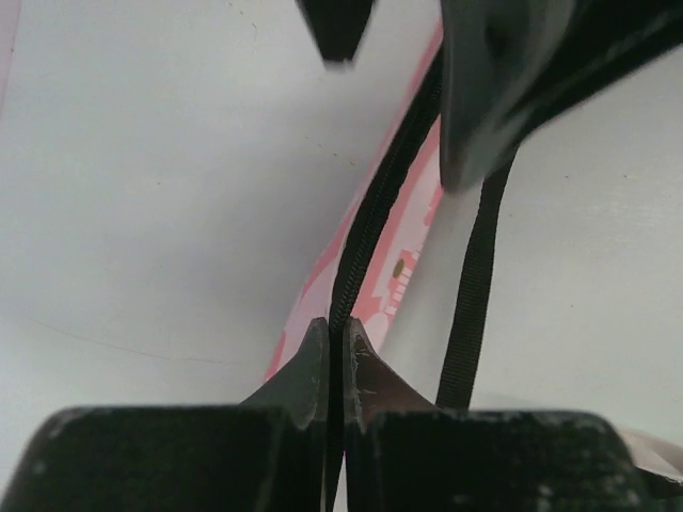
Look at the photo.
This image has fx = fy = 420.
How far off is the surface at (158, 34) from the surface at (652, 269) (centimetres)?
~43.2cm
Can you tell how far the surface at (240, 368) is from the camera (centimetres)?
~33.4cm
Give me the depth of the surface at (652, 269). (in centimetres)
~24.9cm
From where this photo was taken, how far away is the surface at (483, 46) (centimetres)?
~8.0cm
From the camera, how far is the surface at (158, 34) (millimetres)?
~377mm
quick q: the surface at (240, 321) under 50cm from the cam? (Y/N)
Y
